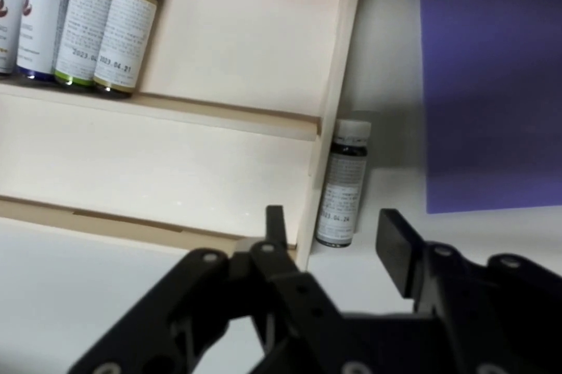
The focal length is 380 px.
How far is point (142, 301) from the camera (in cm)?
9.8
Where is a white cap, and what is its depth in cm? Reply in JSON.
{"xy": [353, 130], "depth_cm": 22.0}
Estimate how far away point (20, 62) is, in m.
0.23
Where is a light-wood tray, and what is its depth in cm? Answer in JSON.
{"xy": [337, 68], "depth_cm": 20.9}
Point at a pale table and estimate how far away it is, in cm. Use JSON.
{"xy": [33, 296], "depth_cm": 29.5}
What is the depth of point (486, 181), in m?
0.24
